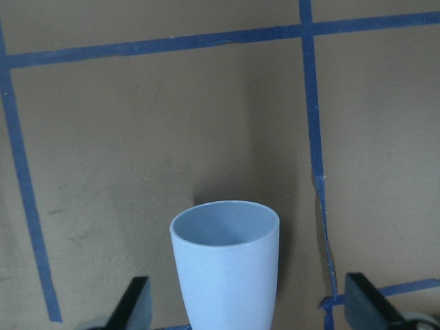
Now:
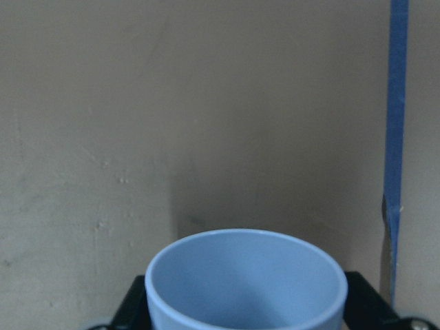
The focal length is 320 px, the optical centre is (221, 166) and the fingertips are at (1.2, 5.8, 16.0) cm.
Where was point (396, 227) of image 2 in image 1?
[323, 189]
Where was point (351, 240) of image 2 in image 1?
[295, 200]
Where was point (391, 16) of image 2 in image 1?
[303, 56]
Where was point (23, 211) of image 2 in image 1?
[87, 204]
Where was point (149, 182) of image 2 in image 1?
[162, 178]
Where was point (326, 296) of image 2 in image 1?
[268, 227]
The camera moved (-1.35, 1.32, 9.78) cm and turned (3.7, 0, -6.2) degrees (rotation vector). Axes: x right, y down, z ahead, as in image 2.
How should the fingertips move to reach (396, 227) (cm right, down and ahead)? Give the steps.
Same point in image 1: (323, 189)
Lens distortion: small
Without the rotation = (323, 189) rotated by (-3.7, 0, 6.2) degrees = (320, 221)
Disparity in x = 320 - 396 = -76 px
Pixels from centre = 320 - 221 = 99 px
Depth = (focal length · move right - pixels from centre · move ahead) / disparity = (320 · (-1.35) - 99 · 9.78) / (-76) = (-432 - 968.22) / (-76) = -1400.22 / (-76) = 18.4 cm
Right of the camera = (x - centre x) · depth / focal length = (396 - 221) · 18.4 / 320 = 10.1 cm
Down from the camera = (y - centre y) · depth / focal length = (227 - 166) · 18.4 / 320 = 3.5 cm
From the fingertips = (right, down, depth) - fingertips = (10.1, 3.5, 18.4) - (1.2, 5.8, 16.0) = (8.9, -2.3, 2.4) cm
Is that point where the fingertips would close? no
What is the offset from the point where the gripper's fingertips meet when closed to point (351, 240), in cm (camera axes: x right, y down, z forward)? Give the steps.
Same point in image 1: (295, 200)
Lens distortion: small
Without the rotation = (295, 200) rotated by (-3.7, 0, 6.2) degrees = (290, 229)
Disparity in x = 290 - 351 = -61 px
Pixels from centre = 290 - 221 = 69 px
Depth = (focal length · move right - pixels from centre · move ahead) / disparity = (320 · (-1.35) - 69 · 9.78) / (-61) = (-432 - 674.82) / (-61) = -1106.82 / (-61) = 18.1 cm
Right of the camera = (x - centre x) · depth / focal length = (351 - 221) · 18.1 / 320 = 7.4 cm
Down from the camera = (y - centre y) · depth / focal length = (240 - 166) · 18.1 / 320 = 4.2 cm
From the fingertips = (right, down, depth) - fingertips = (7.4, 4.2, 18.1) - (1.2, 5.8, 16.0) = (6.2, -1.6, 2.1) cm
Is that point where the fingertips would close? no
